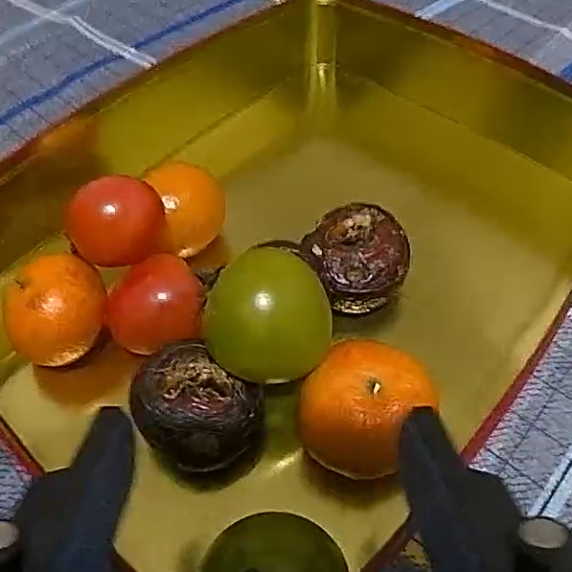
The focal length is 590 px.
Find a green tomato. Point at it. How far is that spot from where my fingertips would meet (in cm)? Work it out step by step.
Where the fingertips would meet: pixel (266, 429), depth ≈ 12.9 cm
Green tomato: pixel (269, 315), depth ≈ 14.8 cm
Forward = object depth - fingertip depth = 14.8 - 12.9 = 1.9 cm
Right of the fingertips ≈ 0.1 cm
Down from the fingertips ≈ -2.4 cm
Straight-line distance = √(forward² + right² + down²) = √(1.9² + 0.1² + (-2.4)²) = 3.1 cm
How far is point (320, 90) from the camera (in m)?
0.293
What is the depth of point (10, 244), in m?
0.215
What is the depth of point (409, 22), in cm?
25.2
